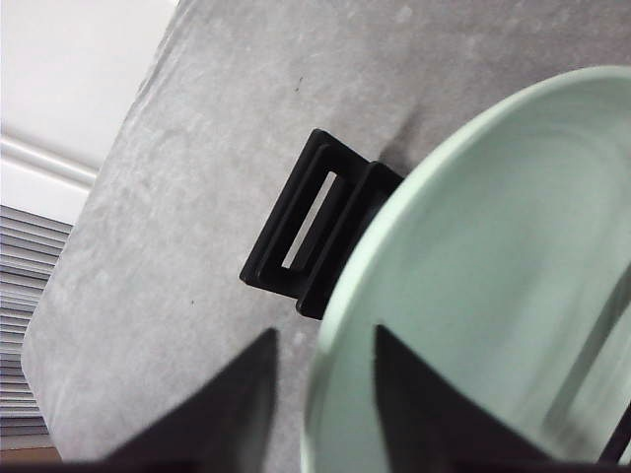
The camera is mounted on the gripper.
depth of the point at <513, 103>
0.118 m.
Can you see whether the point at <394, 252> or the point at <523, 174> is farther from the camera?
The point at <523, 174>.
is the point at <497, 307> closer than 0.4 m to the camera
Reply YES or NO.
YES.
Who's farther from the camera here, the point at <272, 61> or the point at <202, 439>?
The point at <272, 61>.
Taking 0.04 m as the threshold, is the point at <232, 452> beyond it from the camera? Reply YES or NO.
YES.
